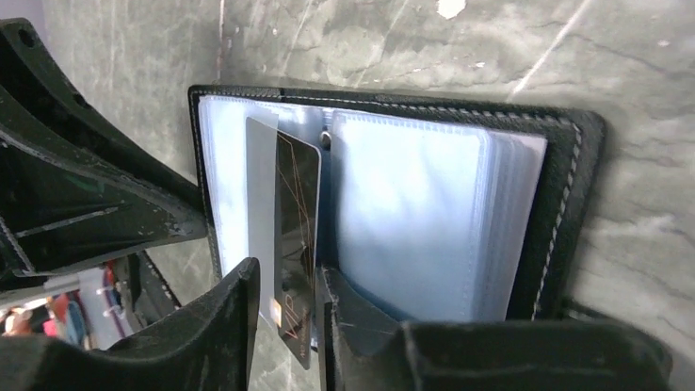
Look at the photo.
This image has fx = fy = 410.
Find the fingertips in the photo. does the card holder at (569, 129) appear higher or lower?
higher

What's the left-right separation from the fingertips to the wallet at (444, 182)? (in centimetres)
3.9 cm to the right

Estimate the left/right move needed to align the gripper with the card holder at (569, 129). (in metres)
0.059 m to the right

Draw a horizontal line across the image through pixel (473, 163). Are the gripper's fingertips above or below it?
below

